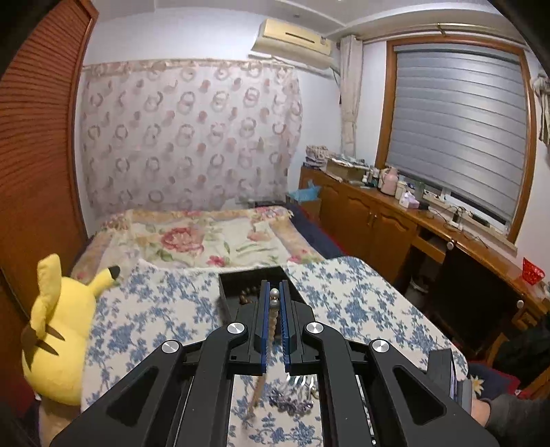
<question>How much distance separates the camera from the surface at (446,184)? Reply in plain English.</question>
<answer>Measured from the camera, the surface at (446,184) is 129 cm away.</answer>
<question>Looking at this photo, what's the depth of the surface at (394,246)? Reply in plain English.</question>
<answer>In this image, the depth of the surface at (394,246) is roughly 136 cm.</answer>
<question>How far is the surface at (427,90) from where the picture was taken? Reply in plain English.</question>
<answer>Looking through the camera, the surface at (427,90) is about 119 cm away.</answer>
